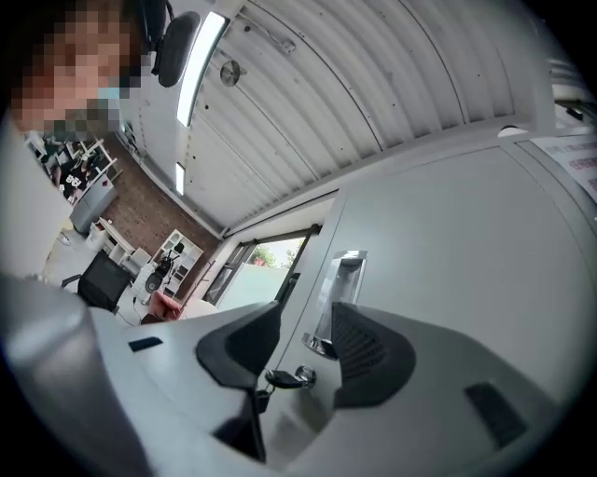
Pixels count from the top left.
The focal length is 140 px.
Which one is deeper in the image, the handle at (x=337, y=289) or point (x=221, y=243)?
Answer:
It's point (x=221, y=243).
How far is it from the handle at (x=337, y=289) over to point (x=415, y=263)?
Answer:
Close to 7.5cm.
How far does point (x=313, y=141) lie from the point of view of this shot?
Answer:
That's 121.6cm.
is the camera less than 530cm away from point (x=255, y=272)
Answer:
yes
